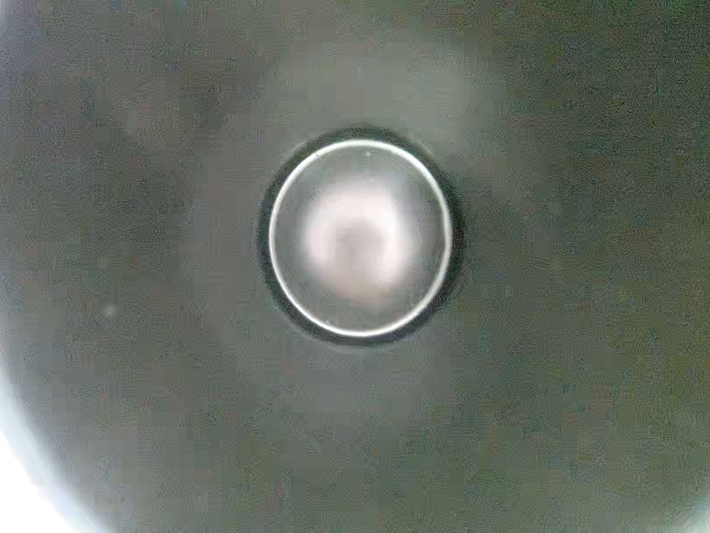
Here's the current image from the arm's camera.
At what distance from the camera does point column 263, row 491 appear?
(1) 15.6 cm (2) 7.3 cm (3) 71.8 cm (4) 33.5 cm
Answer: 2
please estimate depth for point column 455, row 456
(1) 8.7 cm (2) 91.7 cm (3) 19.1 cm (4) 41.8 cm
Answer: 1
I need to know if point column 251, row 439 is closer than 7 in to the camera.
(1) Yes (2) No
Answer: 1
